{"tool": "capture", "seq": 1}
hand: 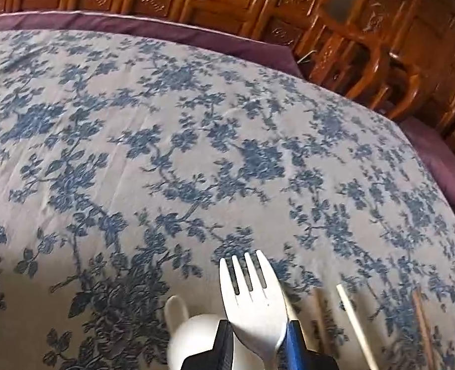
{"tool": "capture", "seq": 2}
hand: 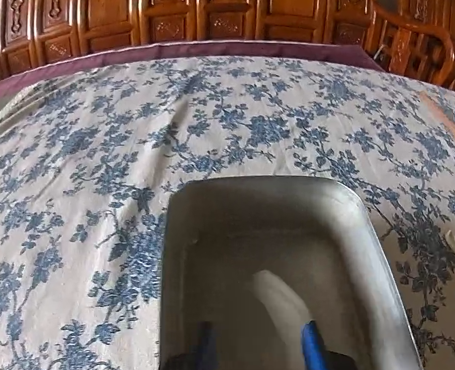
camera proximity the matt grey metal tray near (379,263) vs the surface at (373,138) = matt grey metal tray near (379,263)
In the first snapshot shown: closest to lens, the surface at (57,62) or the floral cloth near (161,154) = floral cloth near (161,154)
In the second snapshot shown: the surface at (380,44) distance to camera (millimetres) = 985
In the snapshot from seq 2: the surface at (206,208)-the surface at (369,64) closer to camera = surface at (206,208)
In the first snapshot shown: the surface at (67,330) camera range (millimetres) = 139
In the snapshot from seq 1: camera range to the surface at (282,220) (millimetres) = 253
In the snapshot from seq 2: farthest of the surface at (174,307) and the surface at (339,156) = surface at (339,156)
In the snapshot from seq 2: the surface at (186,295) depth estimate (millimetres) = 190
